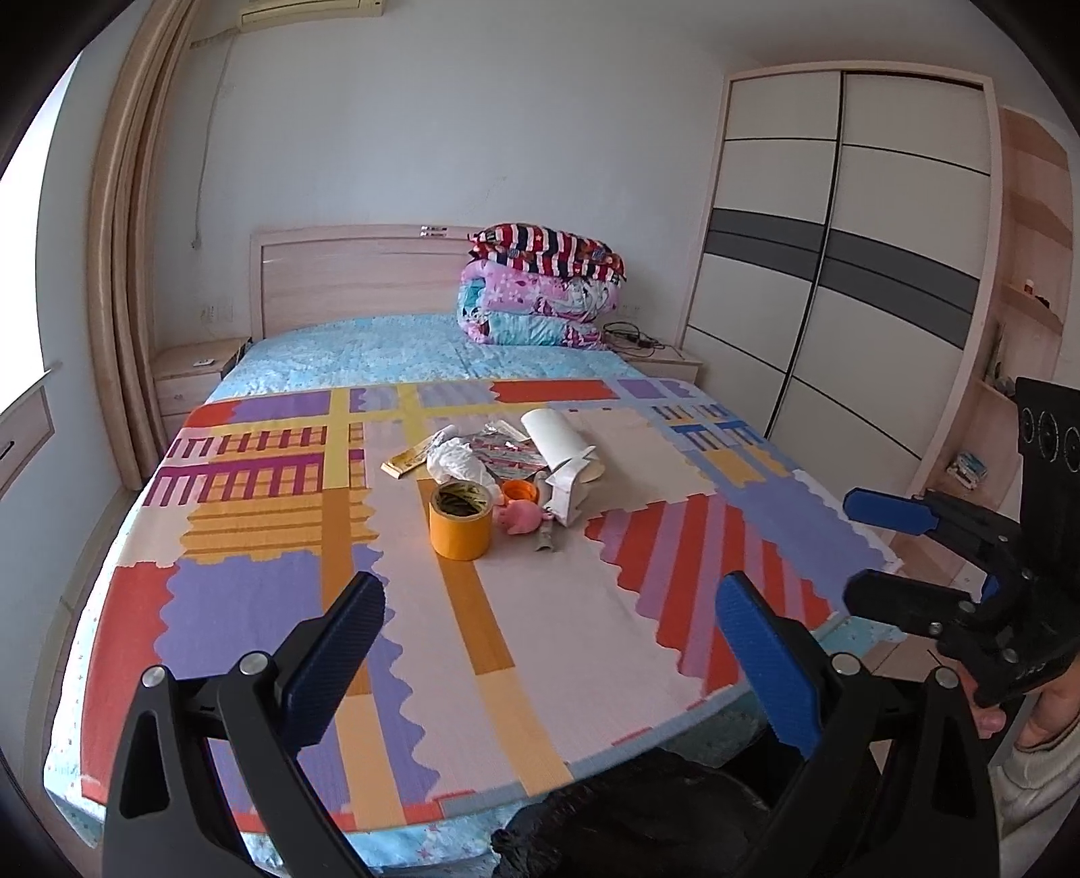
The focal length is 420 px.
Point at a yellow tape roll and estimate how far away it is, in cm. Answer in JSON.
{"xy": [459, 523], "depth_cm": 27.9}
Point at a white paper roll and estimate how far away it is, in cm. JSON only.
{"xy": [557, 440], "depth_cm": 40.8}
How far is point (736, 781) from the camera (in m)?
0.252
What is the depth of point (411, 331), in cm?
166.4
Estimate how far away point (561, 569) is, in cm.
30.6
